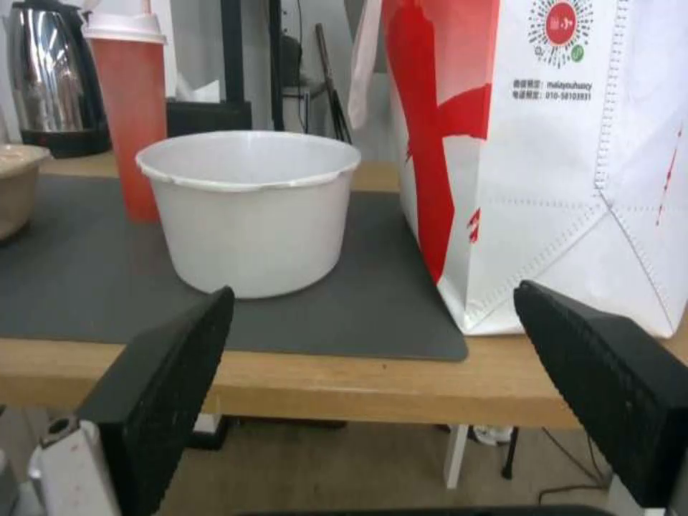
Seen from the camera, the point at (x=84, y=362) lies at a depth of 10.4 inches.
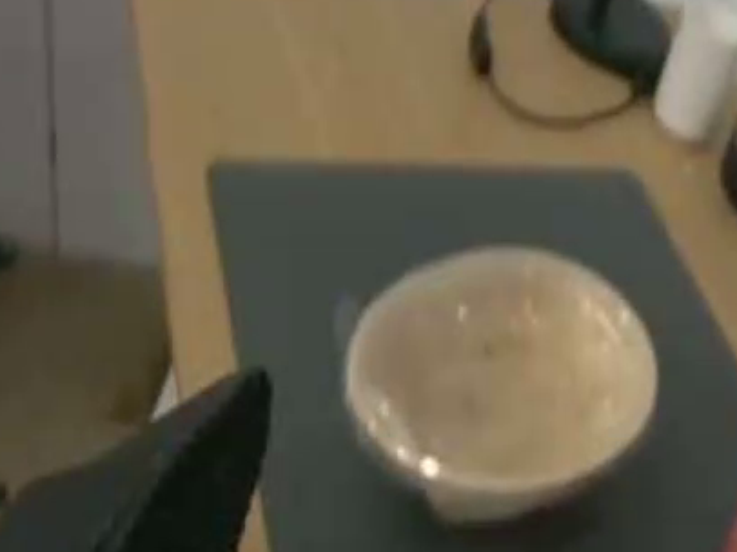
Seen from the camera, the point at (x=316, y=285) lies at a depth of 25.4 inches.
